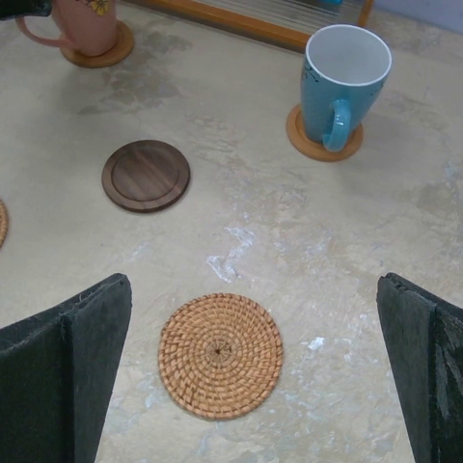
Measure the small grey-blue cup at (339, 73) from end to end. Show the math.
Actual span ≈ 11.6 cm
Opposite edges: (307, 134), (364, 29)
Span in pixels = √((364 − 307)² + (134 − 29)²) = 119 px
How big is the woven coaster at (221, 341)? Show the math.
Actual span ≈ 10.6 cm
Opposite edges: (220, 293), (220, 419)
Span in pixels = 419 − 293 = 126 px
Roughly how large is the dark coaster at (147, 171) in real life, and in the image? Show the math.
Actual span ≈ 9.0 cm
Opposite edges: (102, 176), (190, 176)
Span in pixels = 190 − 102 = 88 px
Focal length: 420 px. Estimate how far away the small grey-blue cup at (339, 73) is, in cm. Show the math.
Depth = focal length × actual span / span in pixels = 420 × 11.6 / 119 = 40.9 cm
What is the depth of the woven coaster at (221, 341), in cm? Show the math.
Depth = focal length × actual span / span in pixels = 420 × 10.6 / 126 = 35.3 cm
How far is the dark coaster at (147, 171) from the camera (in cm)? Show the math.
Depth = focal length × actual span / span in pixels = 420 × 9.0 / 88 = 43.0 cm
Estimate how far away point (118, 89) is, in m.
0.492
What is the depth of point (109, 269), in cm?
39.1
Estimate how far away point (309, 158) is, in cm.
46.7
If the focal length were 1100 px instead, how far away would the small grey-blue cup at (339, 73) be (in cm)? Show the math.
Depth = focal length × actual span / span in pixels = 1100 × 11.6 / 119 = 107.2 cm
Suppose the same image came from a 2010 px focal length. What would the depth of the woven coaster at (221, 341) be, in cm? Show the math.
Depth = focal length × actual span / span in pixels = 2010 × 10.6 / 126 = 169.1 cm
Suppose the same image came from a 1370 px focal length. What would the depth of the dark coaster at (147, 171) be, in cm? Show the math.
Depth = focal length × actual span / span in pixels = 1370 × 9.0 / 88 = 140.1 cm
